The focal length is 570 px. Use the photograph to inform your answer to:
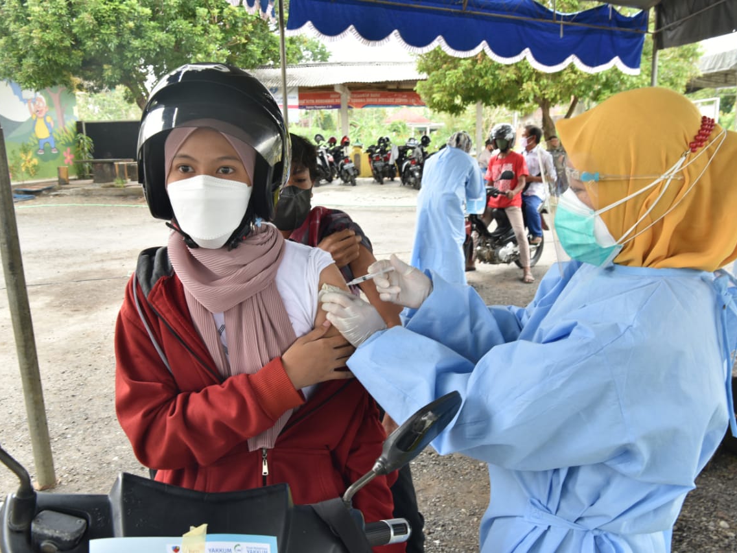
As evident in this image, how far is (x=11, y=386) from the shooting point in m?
4.15

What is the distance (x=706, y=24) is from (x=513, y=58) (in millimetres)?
1513

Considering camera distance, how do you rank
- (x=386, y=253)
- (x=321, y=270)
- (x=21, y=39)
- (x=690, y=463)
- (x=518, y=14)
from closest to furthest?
(x=690, y=463)
(x=321, y=270)
(x=518, y=14)
(x=386, y=253)
(x=21, y=39)

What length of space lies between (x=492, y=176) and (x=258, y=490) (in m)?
6.65

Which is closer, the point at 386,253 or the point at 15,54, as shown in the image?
the point at 386,253

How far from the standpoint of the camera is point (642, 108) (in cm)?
119

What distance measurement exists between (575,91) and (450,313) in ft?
32.9

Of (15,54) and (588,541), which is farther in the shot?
(15,54)

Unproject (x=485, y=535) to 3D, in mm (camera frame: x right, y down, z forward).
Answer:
(296, 656, 1444)

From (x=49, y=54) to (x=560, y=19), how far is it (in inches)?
510

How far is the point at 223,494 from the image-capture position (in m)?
0.85

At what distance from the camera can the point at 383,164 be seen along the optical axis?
1923 centimetres

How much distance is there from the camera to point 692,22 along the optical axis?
172 inches

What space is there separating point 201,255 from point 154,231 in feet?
31.3

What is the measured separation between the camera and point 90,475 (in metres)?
3.02

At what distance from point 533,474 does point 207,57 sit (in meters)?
14.8

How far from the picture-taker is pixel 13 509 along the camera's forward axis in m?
0.79

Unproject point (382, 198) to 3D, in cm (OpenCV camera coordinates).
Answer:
(39, -214, 1552)

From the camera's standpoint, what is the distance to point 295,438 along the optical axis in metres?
1.25

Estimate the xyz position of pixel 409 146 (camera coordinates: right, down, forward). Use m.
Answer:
(1.38, -4.30, 18.92)

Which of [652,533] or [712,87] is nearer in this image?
[652,533]

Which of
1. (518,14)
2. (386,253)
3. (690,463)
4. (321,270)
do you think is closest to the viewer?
(690,463)

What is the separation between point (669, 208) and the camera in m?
1.17
